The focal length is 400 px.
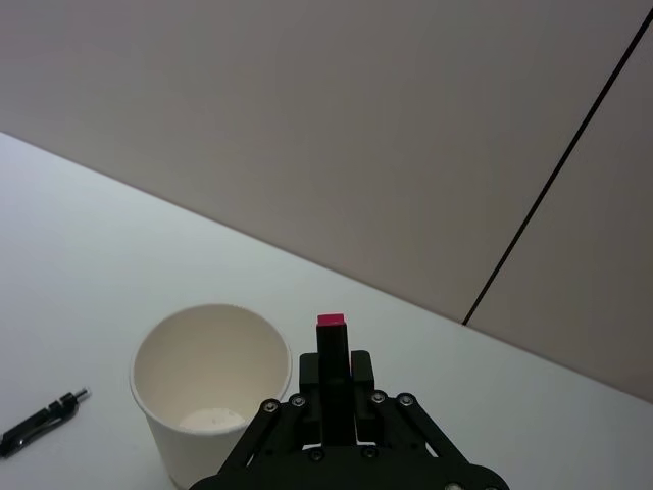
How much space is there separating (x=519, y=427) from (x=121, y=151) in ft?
1.758

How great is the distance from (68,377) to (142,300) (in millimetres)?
93

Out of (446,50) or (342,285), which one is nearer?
(446,50)

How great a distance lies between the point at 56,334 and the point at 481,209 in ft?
1.295

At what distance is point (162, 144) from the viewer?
473 millimetres

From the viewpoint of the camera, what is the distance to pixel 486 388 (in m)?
0.392

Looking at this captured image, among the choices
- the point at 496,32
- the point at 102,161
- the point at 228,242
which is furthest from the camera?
the point at 102,161

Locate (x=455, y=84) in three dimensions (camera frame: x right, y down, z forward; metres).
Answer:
(0.108, -0.132, 0.326)

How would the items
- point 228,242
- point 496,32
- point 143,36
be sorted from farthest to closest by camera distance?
point 228,242
point 143,36
point 496,32

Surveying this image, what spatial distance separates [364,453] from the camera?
0.110m

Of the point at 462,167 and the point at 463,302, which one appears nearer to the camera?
the point at 462,167

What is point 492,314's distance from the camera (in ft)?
1.421

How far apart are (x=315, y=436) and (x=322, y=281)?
32.4cm

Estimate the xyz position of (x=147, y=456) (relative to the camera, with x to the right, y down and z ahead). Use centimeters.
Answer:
(-12.6, 15.1, 28.5)

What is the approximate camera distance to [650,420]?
15.79 inches

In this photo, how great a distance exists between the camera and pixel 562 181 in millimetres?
335

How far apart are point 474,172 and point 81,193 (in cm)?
45.6

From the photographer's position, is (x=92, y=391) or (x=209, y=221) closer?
(x=92, y=391)

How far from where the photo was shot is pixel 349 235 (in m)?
0.447

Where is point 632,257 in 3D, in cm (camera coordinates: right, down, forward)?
(26.8, 1.1, 34.5)

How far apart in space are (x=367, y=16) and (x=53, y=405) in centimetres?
38.1

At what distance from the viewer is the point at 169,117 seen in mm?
448

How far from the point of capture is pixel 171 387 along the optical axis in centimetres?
26.6
